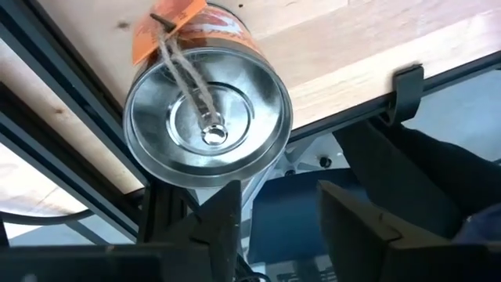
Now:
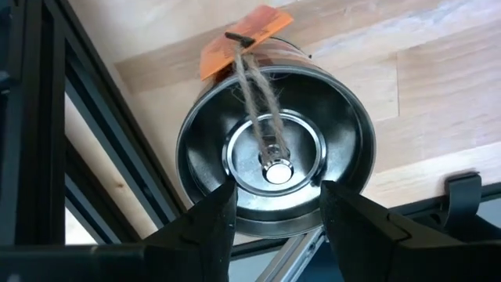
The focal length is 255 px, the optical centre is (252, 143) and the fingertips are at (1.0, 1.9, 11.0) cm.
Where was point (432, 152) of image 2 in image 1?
[382, 45]
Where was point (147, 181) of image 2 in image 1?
[89, 99]
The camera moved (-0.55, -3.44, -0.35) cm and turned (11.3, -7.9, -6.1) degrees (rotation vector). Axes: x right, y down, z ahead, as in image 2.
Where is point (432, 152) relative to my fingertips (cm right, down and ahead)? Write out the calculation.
Match in image 1: (382, 45)
Lens distortion: small
Without the rotation = (382, 45) rotated by (-11.3, 7.9, 6.1) degrees = (429, 110)
Parallax in y = 110 - 152 = -42 px
Pixels from centre = 110 - 143 = -33 px
Depth = (focal length × move down - pixels from centre × move ahead) / parallax = (255 × (-3.44) - (-33) × (-0.35)) / (-42) = (-877.2 - 11.55) / (-42) = -888.75 / (-42) = 21.2 cm
Right of the camera ≈ 15.2 cm
Down from the camera ≈ 0.7 cm
From the fingertips = (right, down, depth) - fingertips = (15.2, 0.7, 21.2) - (1.0, 1.9, 11.0) = (14.2, -1.2, 10.2) cm
Would the fingertips close on that exact spot? no
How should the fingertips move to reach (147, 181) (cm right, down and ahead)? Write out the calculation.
Match in image 1: (89, 99)
Lens distortion: small
Without the rotation = (89, 99) rotated by (-11.3, 7.9, 6.1) degrees = (140, 137)
Parallax in y = 137 - 181 = -44 px
Pixels from centre = 137 - 143 = -6 px
Depth = (focal length × move down - pixels from centre × move ahead) / parallax = (255 × (-3.44) - (-6) × (-0.35)) / (-44) = (-877.2 - 2.1) / (-44) = -879.3 / (-44) = 20.0 cm
Right of the camera = (x - centre x) × depth / focal length = (147 - 252) × 20.0 / 255 = -8.2 cm
Down from the camera = (y - centre y) × depth / focal length = (181 - 143) × 20.0 / 255 = 3.0 cm
From the fingertips = (right, down, depth) - fingertips = (-8.2, 3.0, 20.0) - (1.0, 1.9, 11.0) = (-9.2, 1.1, 9.0) cm
Would the fingertips close on that exact spot? no
